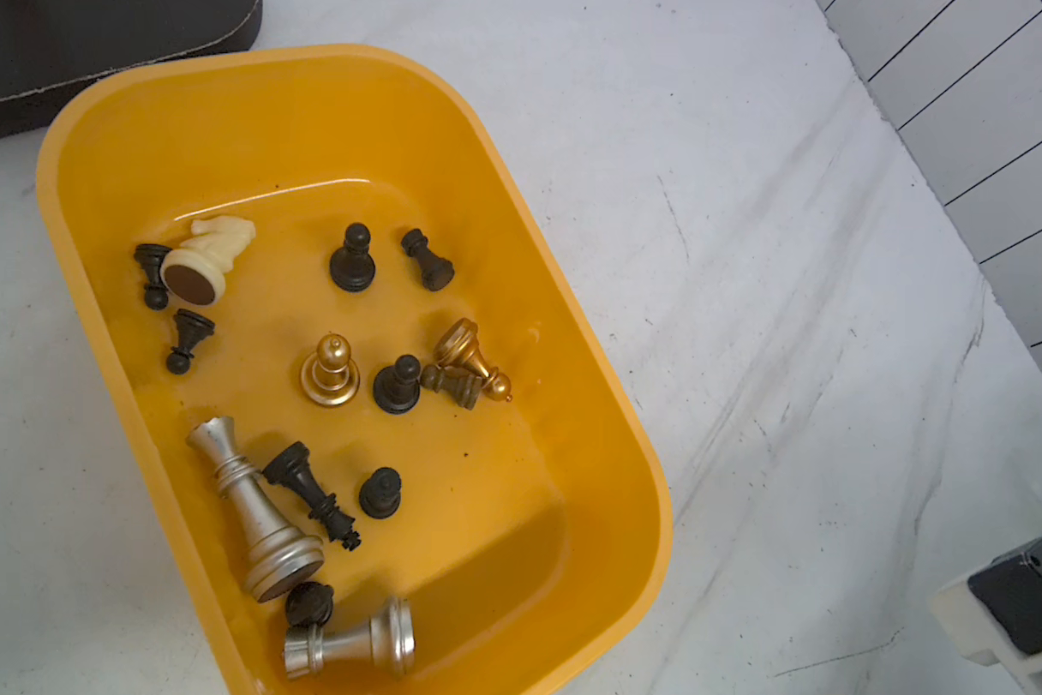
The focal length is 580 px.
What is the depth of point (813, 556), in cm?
31.9
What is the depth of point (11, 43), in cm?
23.2
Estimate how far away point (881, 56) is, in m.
0.522
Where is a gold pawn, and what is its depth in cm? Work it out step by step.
Position in the image: (330, 377)
Edge pixels: (317, 344), (340, 403)
Size in the image = √((340 - 317)² + (403 - 344)²) = 63 px
Physical size ≈ 2.6 cm
Depth = focal length · physical size / size in the image = 580 · 2.6 / 63 = 23.9 cm
